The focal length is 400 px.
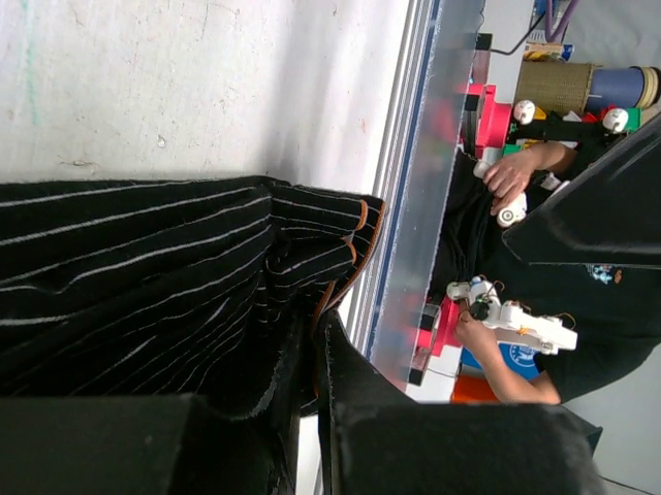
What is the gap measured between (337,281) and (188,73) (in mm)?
78

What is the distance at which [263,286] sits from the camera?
12.3 centimetres

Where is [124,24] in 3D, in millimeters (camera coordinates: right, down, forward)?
(-38, -41, 71)

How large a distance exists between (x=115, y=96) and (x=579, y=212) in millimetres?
97

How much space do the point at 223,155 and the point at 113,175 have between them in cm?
3.5

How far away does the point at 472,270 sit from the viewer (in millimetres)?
1044

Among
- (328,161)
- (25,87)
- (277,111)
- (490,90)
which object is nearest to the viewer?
(25,87)

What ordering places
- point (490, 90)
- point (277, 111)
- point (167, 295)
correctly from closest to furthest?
point (167, 295) < point (277, 111) < point (490, 90)

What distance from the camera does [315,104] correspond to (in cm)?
15.6

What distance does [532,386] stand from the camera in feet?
3.072

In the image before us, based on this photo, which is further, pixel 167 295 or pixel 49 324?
pixel 167 295

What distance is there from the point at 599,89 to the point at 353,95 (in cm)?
223.3

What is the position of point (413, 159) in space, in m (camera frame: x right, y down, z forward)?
(0.067, -0.081, 0.355)

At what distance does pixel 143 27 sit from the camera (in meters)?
0.075

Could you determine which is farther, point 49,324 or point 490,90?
point 490,90

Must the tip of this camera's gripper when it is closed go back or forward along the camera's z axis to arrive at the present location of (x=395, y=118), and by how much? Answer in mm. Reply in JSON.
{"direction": "forward", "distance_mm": 126}

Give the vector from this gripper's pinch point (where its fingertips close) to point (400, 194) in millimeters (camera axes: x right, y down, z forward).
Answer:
(60, -71, 185)

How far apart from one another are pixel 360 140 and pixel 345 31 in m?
0.063

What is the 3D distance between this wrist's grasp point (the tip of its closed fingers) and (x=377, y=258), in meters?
0.166

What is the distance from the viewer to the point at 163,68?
3.23 inches

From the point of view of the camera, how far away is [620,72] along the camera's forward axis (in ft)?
6.188

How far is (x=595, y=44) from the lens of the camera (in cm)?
209.0

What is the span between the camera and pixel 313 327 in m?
0.131

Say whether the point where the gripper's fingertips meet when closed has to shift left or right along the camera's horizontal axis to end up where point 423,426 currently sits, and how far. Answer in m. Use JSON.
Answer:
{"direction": "right", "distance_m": 0.016}

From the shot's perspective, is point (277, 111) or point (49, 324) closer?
point (49, 324)

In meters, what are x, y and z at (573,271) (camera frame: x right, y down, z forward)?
(0.572, 0.051, 0.965)

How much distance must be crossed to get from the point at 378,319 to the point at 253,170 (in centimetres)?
24.9
